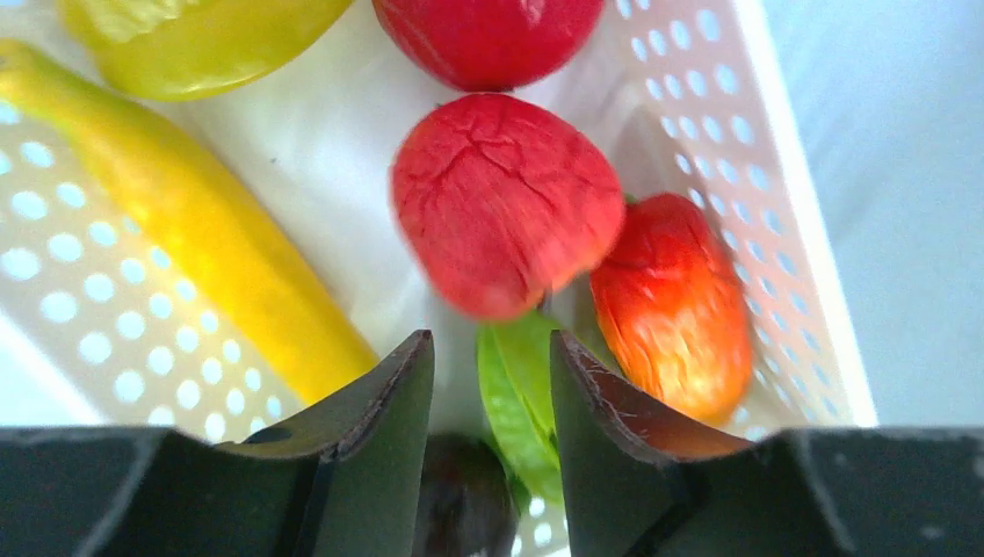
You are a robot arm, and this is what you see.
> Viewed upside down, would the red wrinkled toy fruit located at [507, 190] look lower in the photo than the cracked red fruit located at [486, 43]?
No.
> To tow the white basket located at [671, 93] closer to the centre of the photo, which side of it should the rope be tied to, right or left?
Left.
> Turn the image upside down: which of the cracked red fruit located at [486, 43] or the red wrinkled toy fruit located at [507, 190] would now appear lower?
The cracked red fruit.
